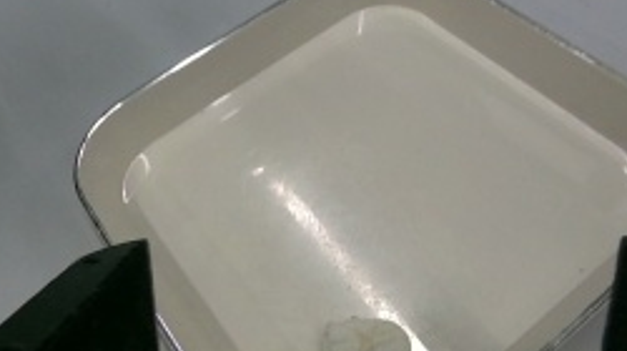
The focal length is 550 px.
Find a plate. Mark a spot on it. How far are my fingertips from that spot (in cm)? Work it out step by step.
Where the fingertips would meet: pixel (372, 269), depth ≈ 11.2 cm
Plate: pixel (389, 141), depth ≈ 18.2 cm
Forward = object depth − fingertip depth = 18.2 − 11.2 = 7.0 cm
Right of the fingertips ≈ 1.1 cm
Down from the fingertips ≈ -3.8 cm
Straight-line distance = √(forward² + right² + down²) = √(7.0² + 1.1² + (-3.8)²) = 8.0 cm
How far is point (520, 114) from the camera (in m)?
0.180
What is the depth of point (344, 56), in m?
0.206
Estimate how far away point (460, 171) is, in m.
0.172
